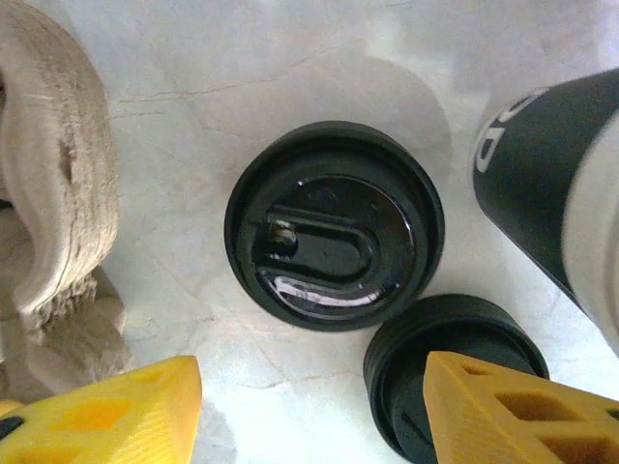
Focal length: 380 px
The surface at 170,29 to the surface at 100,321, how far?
13.1 cm
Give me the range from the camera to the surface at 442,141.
17.5 cm
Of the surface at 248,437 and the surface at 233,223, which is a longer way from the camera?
The surface at 248,437
